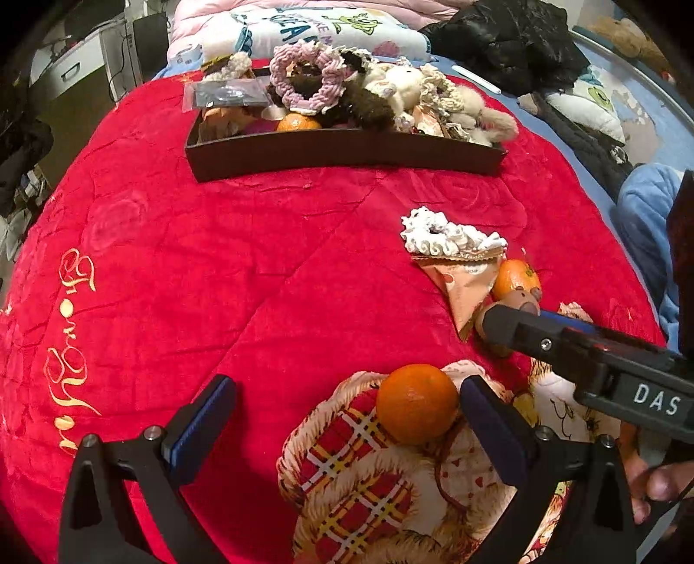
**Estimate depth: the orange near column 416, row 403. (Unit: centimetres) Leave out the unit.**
10.4

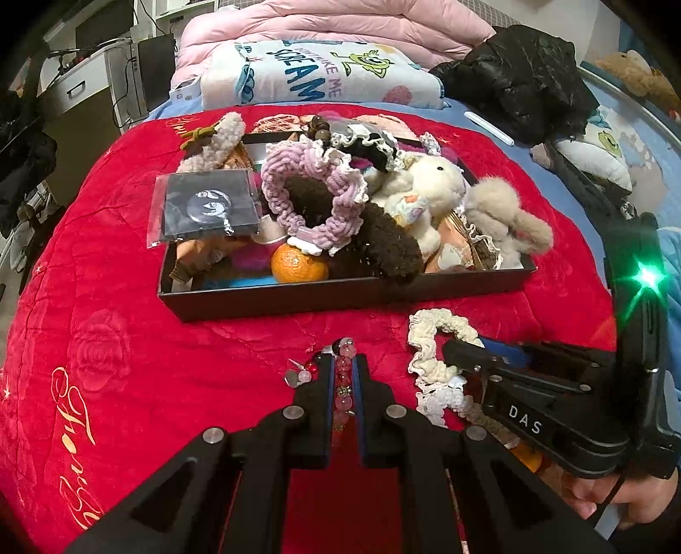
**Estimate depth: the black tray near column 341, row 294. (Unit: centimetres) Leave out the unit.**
17.0

